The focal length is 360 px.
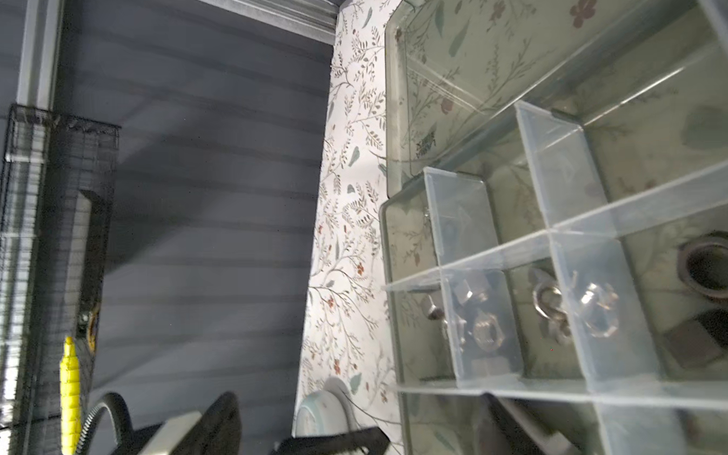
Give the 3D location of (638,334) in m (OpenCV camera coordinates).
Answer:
(0.124, 0.044, 0.168)

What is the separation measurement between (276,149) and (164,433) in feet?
1.529

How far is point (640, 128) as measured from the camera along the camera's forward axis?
18.0 centimetres

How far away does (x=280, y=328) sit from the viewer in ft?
2.094

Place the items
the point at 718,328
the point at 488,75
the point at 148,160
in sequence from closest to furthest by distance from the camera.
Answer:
1. the point at 718,328
2. the point at 488,75
3. the point at 148,160

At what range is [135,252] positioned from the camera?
52.7cm

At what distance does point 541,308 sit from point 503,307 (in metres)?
0.023

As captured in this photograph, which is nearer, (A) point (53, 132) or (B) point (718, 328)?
(B) point (718, 328)

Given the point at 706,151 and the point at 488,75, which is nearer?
the point at 706,151

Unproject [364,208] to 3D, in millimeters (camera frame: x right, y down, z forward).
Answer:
(-1, -23, 432)

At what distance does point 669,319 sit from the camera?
0.553ft

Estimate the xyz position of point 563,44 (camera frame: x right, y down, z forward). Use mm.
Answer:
(122, -105, 219)

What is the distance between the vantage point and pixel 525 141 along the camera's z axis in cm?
17.3

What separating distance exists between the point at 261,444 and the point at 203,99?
544 mm

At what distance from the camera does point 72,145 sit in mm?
469

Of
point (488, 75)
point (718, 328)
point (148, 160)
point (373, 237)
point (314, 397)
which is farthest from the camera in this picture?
point (148, 160)

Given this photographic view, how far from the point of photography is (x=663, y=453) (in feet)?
0.498

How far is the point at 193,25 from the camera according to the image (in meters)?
0.532

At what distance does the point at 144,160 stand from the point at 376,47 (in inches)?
14.31

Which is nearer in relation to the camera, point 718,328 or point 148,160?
point 718,328

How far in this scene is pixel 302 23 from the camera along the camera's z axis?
23.35 inches

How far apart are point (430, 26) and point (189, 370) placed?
566 millimetres
